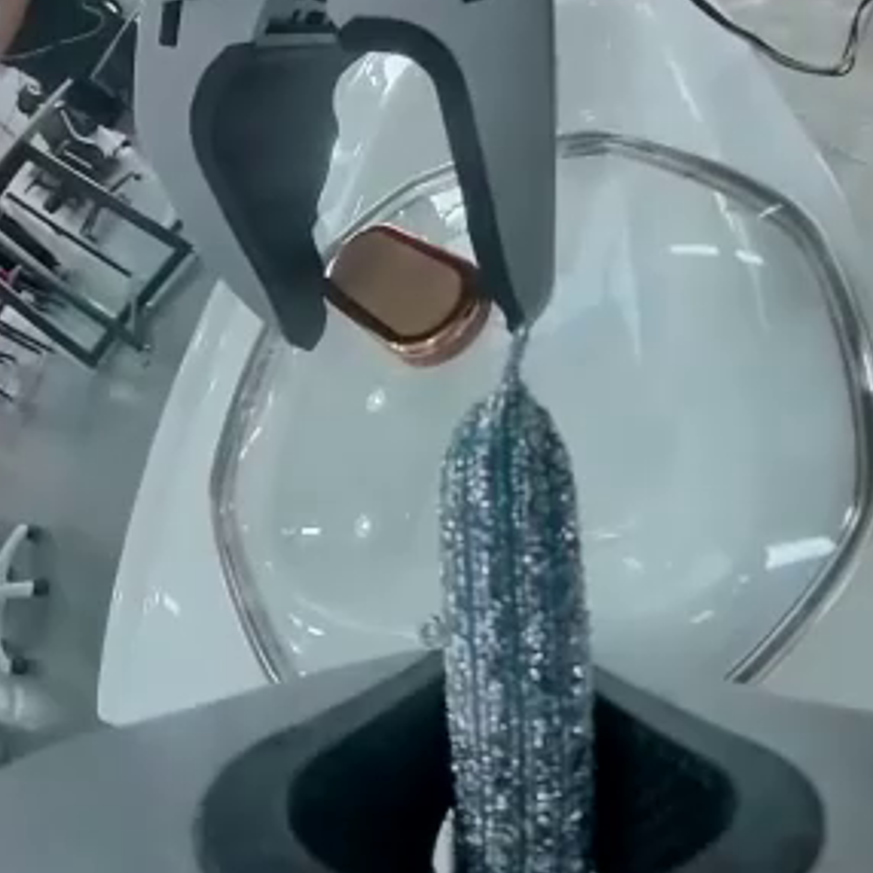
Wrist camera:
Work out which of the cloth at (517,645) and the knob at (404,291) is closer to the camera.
The cloth sits closer.
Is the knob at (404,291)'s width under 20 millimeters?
no
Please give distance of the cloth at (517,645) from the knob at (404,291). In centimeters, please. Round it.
About 11 centimeters.
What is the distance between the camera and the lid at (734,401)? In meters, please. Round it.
The lid at (734,401) sits about 0.16 meters away.
